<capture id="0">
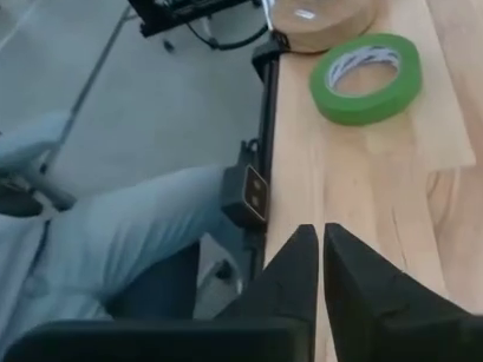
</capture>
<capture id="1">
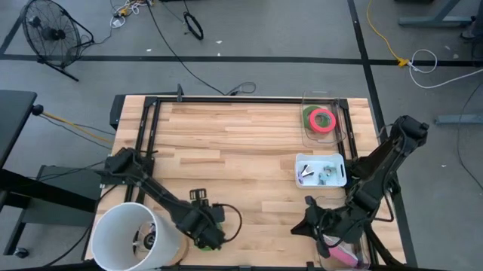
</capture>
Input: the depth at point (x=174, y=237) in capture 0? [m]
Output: It's 0.771 m away.
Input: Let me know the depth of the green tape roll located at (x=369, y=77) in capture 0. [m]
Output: Maybe 0.424 m.
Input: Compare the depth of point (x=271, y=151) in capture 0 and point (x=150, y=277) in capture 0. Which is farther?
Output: I think point (x=150, y=277) in capture 0.
